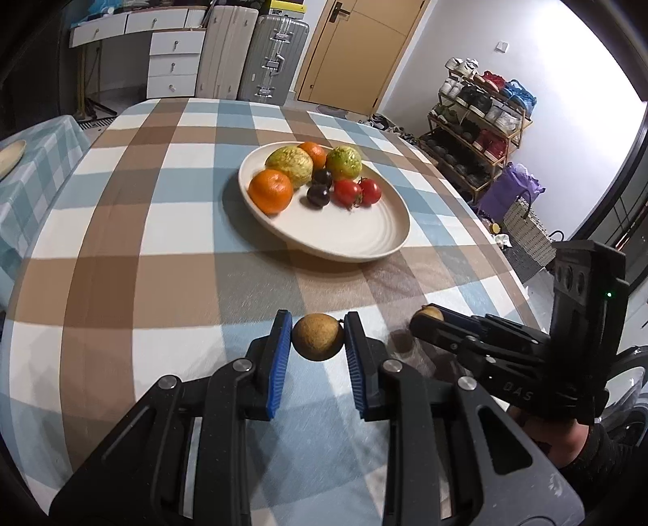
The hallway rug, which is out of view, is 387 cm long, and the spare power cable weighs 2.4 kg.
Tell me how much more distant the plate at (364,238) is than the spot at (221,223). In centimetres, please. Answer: 4.6
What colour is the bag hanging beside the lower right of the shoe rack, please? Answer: Purple
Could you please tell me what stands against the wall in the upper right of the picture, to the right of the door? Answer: A shoe rack
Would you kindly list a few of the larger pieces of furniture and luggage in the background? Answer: White drawers, two suitcases, shoe rack
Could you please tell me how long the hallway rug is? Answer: The hallway rug is 387 cm long.
